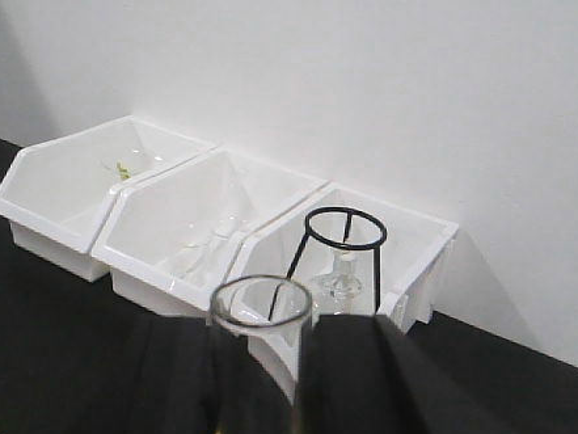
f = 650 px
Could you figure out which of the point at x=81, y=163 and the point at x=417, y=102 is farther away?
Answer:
the point at x=81, y=163
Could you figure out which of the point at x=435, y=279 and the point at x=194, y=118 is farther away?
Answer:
the point at x=194, y=118
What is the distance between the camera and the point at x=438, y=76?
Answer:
66.8cm
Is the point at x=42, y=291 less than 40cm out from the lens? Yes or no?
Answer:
no
